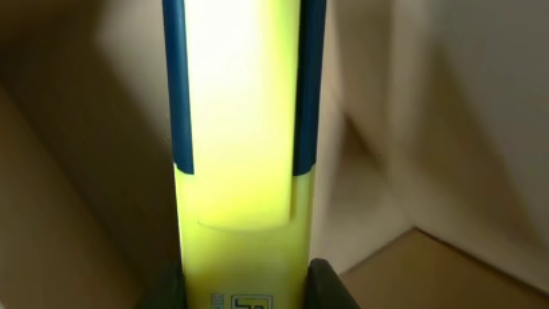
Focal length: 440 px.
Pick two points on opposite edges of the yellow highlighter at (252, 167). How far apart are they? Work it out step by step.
True size ≈ 2.3 cm
Edges: (175, 167), (313, 167)
Apparent size = 313 - 175 = 138 px
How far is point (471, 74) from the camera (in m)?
0.121
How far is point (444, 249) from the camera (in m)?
0.195
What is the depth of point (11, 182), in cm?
15.3
